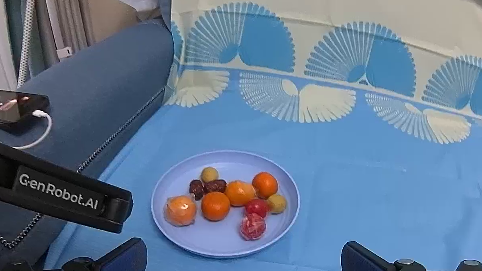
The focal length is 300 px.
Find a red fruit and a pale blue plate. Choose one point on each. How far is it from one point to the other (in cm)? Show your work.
Red fruit: at (252, 225), depth ≈ 35.6 cm
Pale blue plate: at (205, 238), depth ≈ 36.8 cm
Offset across the image ≈ 6.1 cm
Depth offset = 36.8 − 35.6 = 1.2 cm
Distance = √(offset across the image² + depth offset²) = √(6.1² + 1.2²) = 6.2 cm
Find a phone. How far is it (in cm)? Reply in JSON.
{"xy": [5, 109], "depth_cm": 31.0}
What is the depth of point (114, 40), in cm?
58.5
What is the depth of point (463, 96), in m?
0.598
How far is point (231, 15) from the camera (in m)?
0.636
